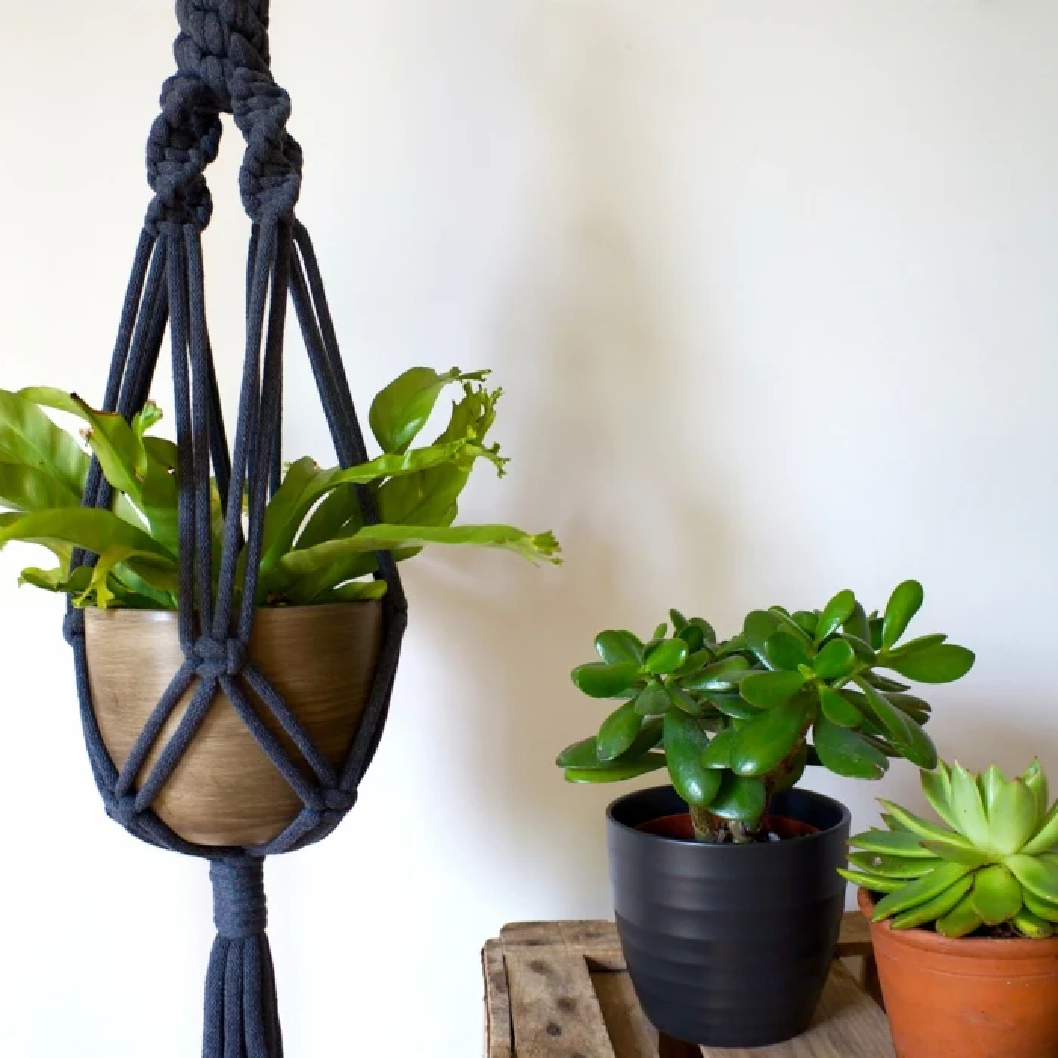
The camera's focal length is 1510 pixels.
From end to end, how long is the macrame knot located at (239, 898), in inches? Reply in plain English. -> Roughly 1.6 inches.
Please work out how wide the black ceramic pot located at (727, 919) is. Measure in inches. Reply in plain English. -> My estimate is 5.1 inches.
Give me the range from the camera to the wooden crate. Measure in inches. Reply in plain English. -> Its depth is about 33.7 inches.
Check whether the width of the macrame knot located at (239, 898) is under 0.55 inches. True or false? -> False
